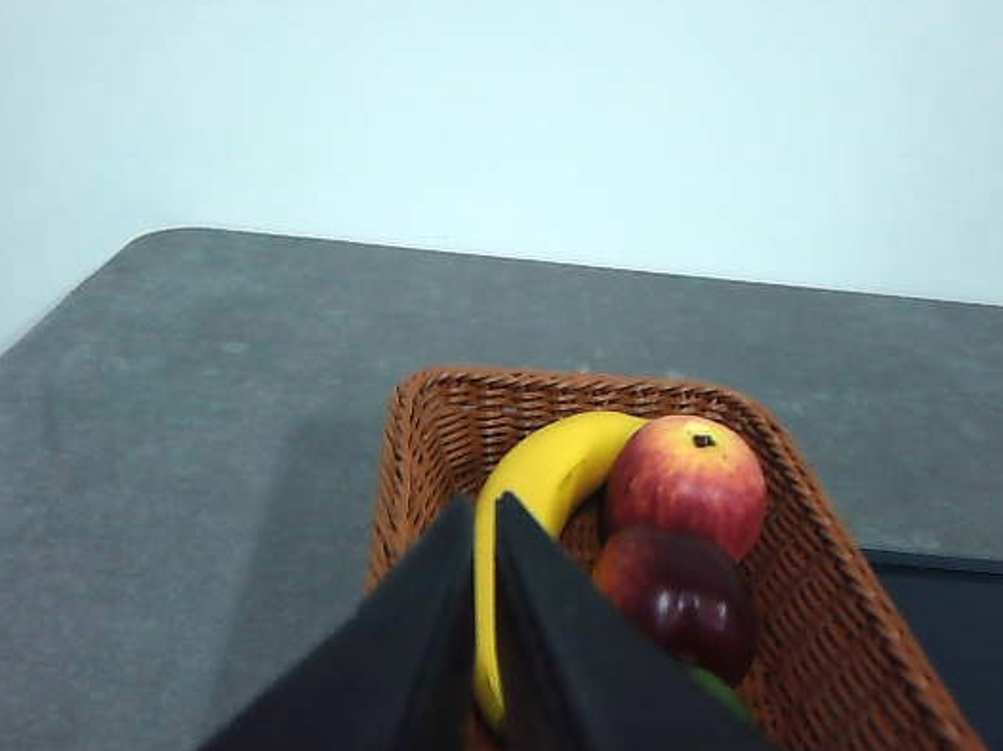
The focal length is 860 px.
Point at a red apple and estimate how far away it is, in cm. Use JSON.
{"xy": [685, 473], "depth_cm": 36.6}
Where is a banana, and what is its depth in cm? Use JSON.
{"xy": [557, 464], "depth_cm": 39.5}
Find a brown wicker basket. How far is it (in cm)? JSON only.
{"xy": [841, 681], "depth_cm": 31.7}
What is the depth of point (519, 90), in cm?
70.2
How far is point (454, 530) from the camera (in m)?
0.108
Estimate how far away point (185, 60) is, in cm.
68.5
